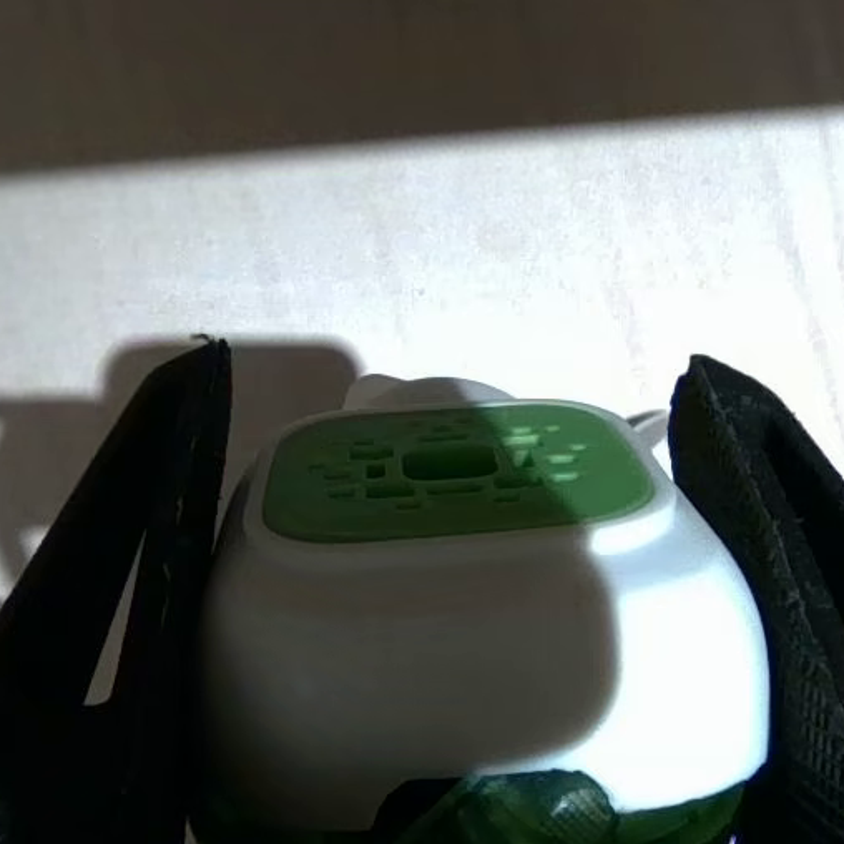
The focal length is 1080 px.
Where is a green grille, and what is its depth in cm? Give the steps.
Position in the image: (467, 469)
Edges: (265, 486), (636, 455)
Size in the image = √((636 − 265)² + (486 − 455)²) = 372 px
True size ≈ 3.1 cm
Distance = focal length × true size / size in the image = 1080 × 3.1 / 372 = 9.0 cm
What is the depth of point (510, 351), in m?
0.219
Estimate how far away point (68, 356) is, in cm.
21.0
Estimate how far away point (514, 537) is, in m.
0.082
